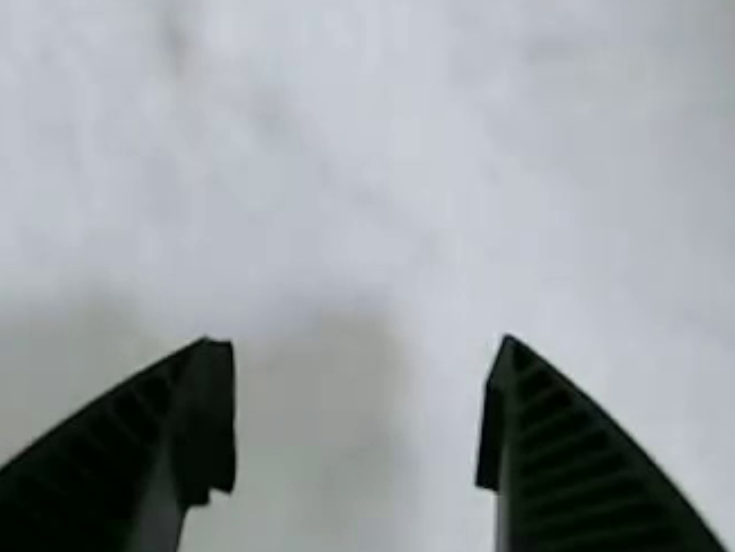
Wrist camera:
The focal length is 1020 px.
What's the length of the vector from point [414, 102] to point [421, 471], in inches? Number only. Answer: 2.1
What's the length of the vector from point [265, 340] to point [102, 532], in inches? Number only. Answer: 2.0
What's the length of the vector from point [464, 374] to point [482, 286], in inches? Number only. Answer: 0.5
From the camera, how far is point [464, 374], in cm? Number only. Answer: 14.5
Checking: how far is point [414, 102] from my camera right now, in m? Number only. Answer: 0.148
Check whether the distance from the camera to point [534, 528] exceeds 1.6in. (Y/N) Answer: Y
